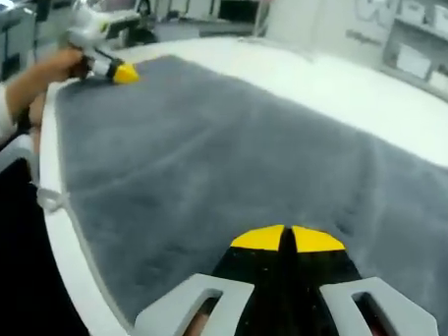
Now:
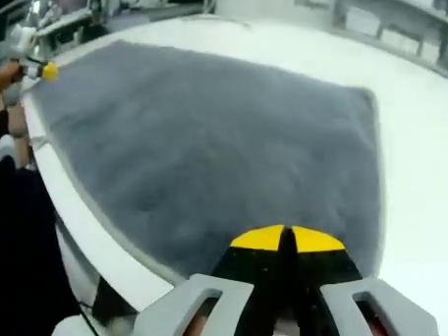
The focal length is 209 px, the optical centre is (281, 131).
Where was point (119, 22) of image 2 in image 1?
[167, 29]
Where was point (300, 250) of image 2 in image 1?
on the gripper
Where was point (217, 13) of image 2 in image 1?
[268, 37]
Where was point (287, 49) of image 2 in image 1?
[366, 101]
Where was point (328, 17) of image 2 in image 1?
[379, 53]
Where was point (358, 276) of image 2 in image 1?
on the gripper
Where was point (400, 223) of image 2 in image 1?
out of view
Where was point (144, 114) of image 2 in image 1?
[228, 209]
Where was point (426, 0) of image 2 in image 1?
out of view
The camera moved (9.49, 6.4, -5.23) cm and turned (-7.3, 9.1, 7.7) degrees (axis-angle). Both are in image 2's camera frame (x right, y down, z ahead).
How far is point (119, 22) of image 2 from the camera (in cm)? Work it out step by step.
Same point in image 1: (167, 29)
Lens distortion: too large to triangulate
Depth by eye ≈ 179.3 cm
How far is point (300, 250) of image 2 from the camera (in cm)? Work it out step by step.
Same point in image 1: it moves with the camera, so can't triangulate
Depth by eye ≈ 8.2 cm
